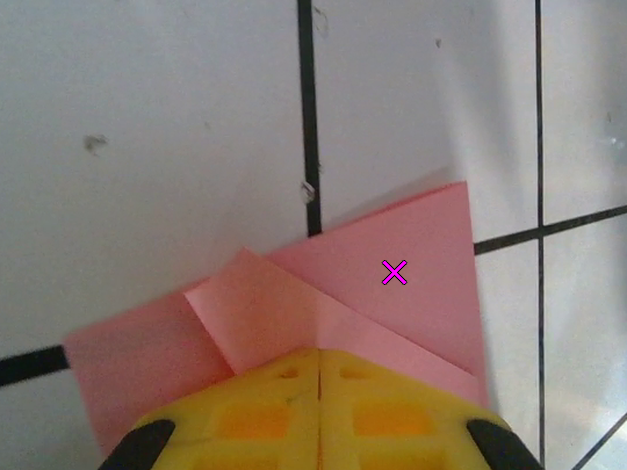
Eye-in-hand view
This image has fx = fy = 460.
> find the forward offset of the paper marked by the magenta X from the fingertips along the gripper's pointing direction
2.3 centimeters in the pointing direction.
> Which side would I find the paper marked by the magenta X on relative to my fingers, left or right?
Right.
